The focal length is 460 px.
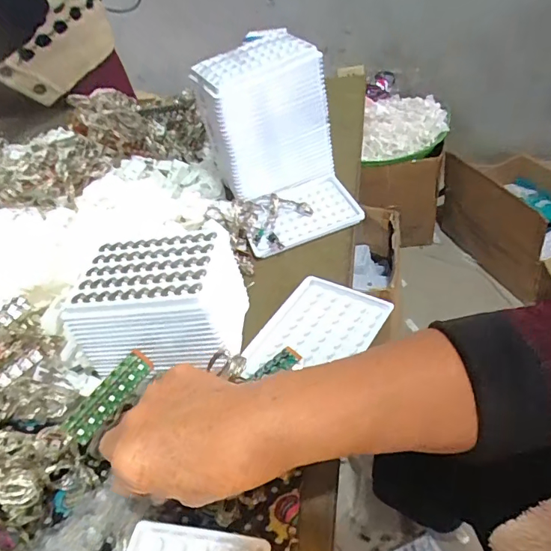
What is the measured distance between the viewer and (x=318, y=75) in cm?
51.6

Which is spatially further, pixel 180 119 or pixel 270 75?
pixel 180 119

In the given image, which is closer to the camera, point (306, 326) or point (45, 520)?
point (45, 520)

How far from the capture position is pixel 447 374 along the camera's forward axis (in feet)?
0.885

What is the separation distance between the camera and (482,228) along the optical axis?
128.0 cm

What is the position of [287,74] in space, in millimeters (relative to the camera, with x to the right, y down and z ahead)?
(13, -224, 514)

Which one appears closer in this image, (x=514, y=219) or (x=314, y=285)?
(x=314, y=285)

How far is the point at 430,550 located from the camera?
2.899 feet

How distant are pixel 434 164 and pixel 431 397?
112.3 centimetres

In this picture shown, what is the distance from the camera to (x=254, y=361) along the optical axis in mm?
406

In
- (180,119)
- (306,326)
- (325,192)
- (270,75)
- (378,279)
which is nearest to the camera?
(306,326)

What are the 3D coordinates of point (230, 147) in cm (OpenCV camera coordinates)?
(-5.1, -14.3, 51.5)

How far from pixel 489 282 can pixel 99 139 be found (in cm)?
117.6

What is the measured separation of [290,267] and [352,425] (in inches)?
10.33

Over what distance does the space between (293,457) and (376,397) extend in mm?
57

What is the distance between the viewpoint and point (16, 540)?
329 millimetres

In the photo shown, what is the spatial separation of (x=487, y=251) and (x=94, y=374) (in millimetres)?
1200

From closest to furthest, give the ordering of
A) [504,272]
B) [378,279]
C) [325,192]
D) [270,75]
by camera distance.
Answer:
[270,75] → [325,192] → [378,279] → [504,272]

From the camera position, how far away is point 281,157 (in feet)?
1.816

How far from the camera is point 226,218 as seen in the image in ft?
1.762

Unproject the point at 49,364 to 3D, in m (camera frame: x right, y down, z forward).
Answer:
(-0.209, 0.083, 0.427)

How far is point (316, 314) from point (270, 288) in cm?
7.4

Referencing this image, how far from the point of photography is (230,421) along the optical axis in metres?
0.254
